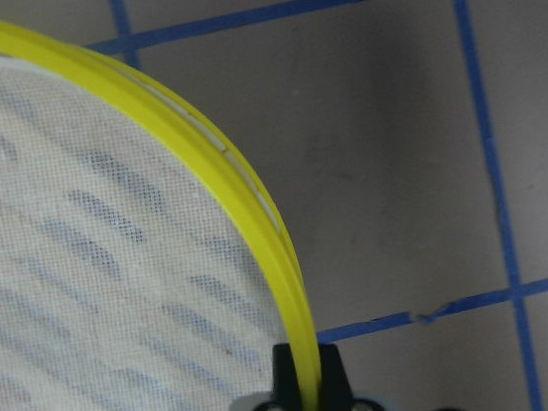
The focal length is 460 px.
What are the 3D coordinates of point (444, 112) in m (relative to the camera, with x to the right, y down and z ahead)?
(0.122, -0.067, 0.329)

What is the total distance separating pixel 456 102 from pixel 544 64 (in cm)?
7.0

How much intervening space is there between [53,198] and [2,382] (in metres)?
0.071

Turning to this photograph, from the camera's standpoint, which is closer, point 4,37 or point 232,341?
point 4,37

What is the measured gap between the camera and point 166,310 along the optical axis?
0.157 m

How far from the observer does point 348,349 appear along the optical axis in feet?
1.137

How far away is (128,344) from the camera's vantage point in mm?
160

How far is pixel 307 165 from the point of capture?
33.0cm

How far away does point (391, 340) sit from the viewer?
1.139 ft

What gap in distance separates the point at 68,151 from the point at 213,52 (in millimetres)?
200

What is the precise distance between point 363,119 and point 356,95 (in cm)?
1.8

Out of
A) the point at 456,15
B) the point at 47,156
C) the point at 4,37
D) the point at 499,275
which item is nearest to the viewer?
the point at 4,37

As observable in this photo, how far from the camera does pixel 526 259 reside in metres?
0.343

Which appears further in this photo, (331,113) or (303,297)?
(331,113)

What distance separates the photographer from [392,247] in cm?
33.9

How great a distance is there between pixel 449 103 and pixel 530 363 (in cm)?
21.0

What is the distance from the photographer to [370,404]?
0.115 metres

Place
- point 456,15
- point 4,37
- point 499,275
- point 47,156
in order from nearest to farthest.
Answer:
point 4,37
point 47,156
point 456,15
point 499,275

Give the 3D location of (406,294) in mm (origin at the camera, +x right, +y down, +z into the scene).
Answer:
(99, 66, 343)

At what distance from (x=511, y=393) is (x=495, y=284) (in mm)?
90

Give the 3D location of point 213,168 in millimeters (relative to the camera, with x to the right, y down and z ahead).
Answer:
(-16, -10, 119)

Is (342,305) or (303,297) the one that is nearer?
(303,297)

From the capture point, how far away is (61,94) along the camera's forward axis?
0.454 ft
